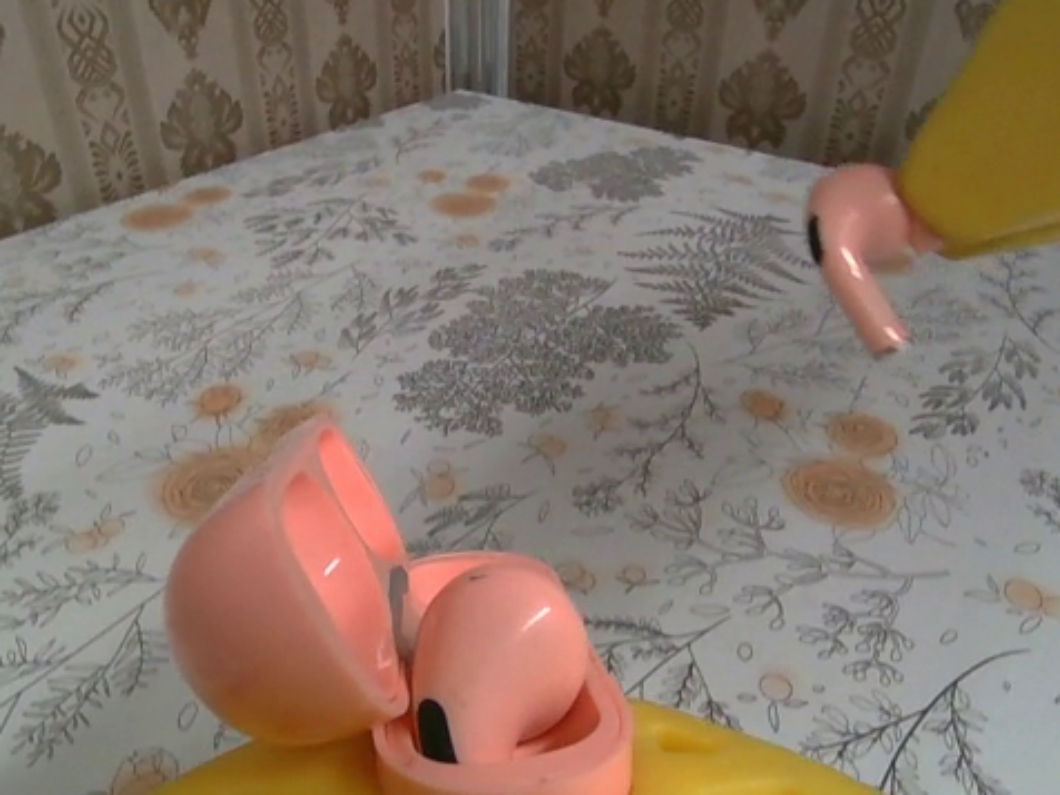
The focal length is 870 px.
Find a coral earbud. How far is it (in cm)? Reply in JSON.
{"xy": [504, 646], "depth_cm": 6.9}
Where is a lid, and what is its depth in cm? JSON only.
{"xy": [290, 615], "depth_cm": 5.9}
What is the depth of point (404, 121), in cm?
67.2
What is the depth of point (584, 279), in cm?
44.7
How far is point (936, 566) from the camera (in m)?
0.278
